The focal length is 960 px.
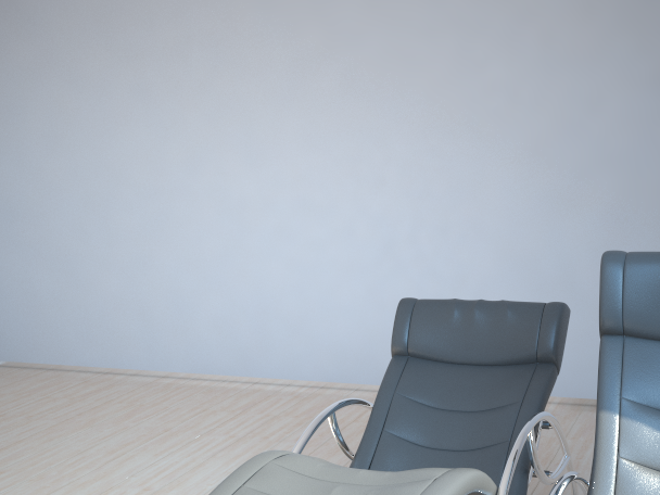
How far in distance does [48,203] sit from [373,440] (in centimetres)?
419

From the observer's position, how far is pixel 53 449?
213 inches

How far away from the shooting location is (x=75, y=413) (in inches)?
241

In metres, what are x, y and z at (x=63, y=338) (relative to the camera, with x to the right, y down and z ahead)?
(-1.98, 0.68, 7.25)

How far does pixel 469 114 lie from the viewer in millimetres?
5761

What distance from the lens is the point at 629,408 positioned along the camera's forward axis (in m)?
3.02

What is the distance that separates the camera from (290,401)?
20.1 feet

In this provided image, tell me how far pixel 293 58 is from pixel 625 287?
11.5ft

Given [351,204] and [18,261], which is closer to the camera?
[351,204]

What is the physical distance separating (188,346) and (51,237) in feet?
4.40

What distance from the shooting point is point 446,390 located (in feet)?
12.8

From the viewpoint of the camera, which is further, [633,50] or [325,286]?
[325,286]

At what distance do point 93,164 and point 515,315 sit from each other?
392cm

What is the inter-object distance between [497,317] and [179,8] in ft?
11.5

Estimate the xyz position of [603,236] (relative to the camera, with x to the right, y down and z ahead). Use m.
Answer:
(1.58, -0.07, 5.52)

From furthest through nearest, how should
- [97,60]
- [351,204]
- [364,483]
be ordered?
[97,60], [351,204], [364,483]

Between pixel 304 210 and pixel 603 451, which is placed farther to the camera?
pixel 304 210

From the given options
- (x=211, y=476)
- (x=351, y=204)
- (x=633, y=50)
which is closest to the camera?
(x=211, y=476)

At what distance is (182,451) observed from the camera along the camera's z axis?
5.26 m

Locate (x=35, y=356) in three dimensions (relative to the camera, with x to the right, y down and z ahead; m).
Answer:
(-2.23, 0.83, 7.39)

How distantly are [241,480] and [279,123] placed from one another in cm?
380

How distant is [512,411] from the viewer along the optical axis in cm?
367

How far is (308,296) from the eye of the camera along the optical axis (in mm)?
6365
